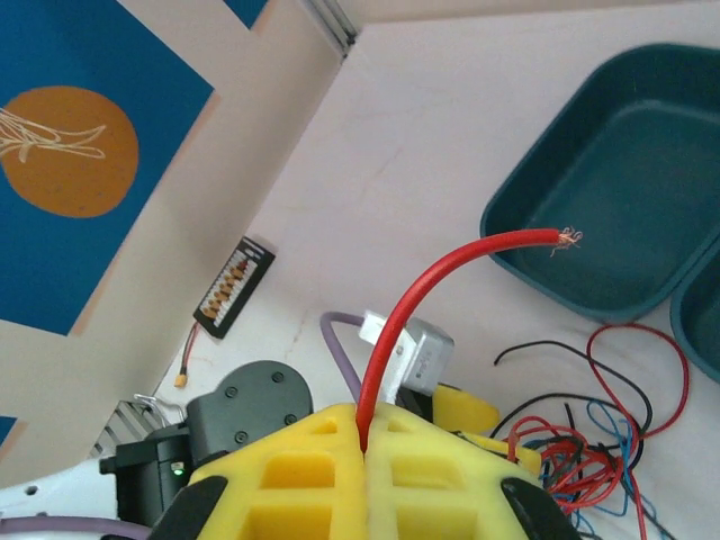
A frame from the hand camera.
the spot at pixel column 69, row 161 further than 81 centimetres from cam No
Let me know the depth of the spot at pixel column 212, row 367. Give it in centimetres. 62
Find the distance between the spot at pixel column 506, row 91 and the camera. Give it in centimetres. 53
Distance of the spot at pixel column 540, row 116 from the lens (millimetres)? 495
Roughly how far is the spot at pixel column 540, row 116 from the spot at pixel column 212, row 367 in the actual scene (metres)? 0.53
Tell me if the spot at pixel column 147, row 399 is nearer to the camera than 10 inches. No
